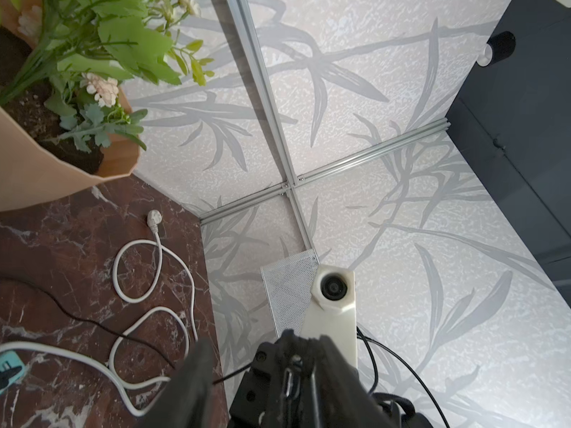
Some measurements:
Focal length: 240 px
What two moves in the plane normal to the approach direction would put the TCP in line with the teal charger? -> 9.2 in left and 4.9 in down
Depth reading at the teal charger? -> 8.7 in
